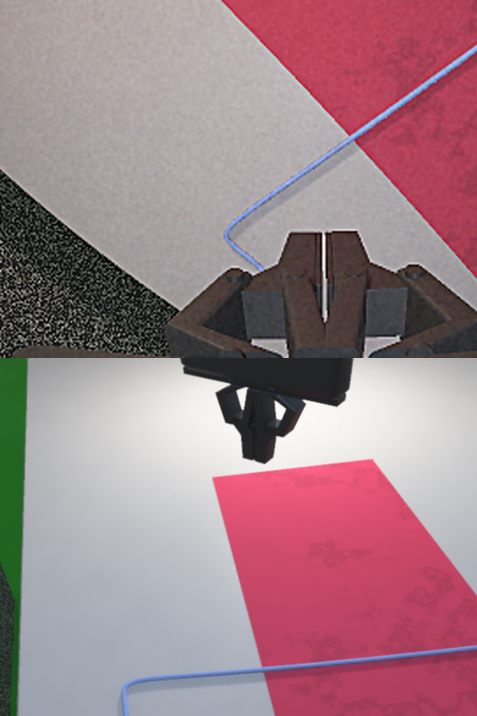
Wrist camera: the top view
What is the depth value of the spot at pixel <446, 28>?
30.5 cm

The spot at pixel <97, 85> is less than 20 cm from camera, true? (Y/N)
N

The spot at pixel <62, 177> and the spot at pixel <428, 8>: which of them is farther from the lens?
The spot at pixel <62, 177>

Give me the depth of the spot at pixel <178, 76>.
35.7 cm

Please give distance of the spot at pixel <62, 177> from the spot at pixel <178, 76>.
14.8 cm

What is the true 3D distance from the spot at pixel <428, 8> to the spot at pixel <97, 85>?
26.7 cm

